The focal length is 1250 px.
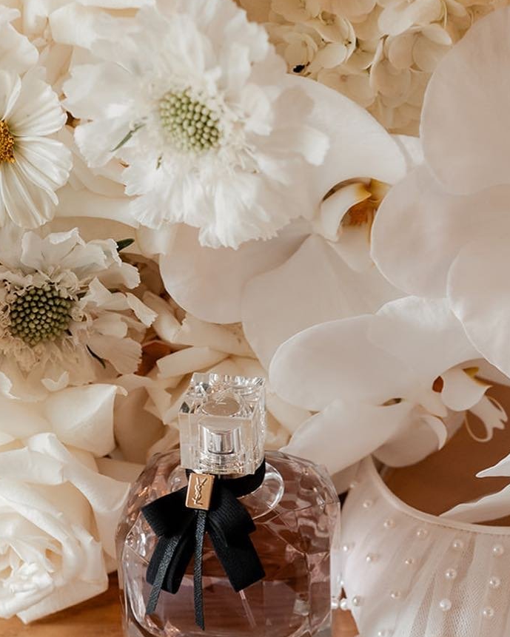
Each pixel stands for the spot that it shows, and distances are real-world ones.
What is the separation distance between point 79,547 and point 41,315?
120 millimetres

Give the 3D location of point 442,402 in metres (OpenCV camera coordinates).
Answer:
(0.09, 0.04, 0.61)

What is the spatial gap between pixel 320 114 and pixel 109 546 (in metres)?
0.27

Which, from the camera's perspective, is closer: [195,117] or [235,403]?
[195,117]

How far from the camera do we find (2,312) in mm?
599

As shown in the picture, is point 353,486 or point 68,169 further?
point 353,486

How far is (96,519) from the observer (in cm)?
66

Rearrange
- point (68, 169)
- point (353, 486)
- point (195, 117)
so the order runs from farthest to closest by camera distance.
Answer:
point (353, 486), point (68, 169), point (195, 117)

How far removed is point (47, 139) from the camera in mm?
557

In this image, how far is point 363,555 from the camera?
2.04ft

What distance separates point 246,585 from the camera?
577 millimetres

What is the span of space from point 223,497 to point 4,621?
0.59ft

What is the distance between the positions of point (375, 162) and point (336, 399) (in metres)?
0.11

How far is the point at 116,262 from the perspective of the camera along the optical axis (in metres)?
0.59

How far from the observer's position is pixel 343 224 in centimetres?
60

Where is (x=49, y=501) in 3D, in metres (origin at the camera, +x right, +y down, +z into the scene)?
(-0.10, 0.09, 0.63)

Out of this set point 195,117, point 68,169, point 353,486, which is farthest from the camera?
point 353,486

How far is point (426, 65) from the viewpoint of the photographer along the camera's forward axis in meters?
0.57

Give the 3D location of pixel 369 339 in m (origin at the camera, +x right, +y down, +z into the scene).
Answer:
(0.05, 0.01, 0.55)

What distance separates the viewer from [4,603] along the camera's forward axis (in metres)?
0.65

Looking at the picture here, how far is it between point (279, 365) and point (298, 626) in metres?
0.14

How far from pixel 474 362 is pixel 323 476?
0.09 meters
